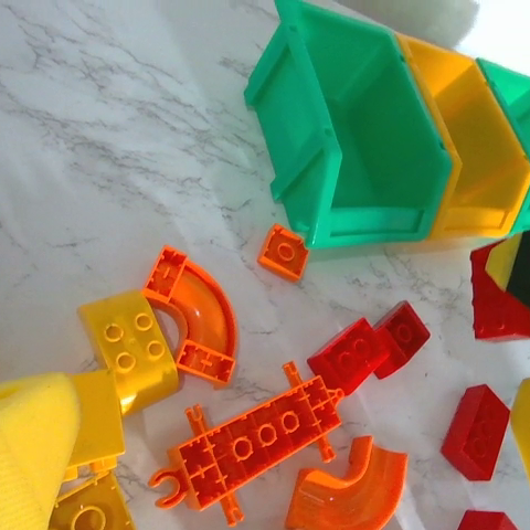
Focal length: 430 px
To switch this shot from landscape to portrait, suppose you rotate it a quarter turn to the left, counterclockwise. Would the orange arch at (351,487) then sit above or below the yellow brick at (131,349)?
Above
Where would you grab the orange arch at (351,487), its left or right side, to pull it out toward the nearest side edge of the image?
Right
